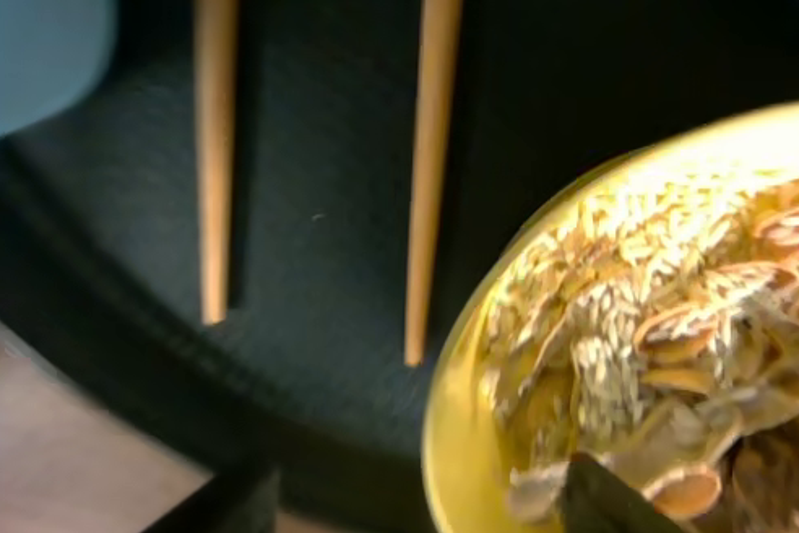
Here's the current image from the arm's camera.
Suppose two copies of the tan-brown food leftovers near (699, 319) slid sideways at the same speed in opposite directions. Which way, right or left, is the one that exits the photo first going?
right
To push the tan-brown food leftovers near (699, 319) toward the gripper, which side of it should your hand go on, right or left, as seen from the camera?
right
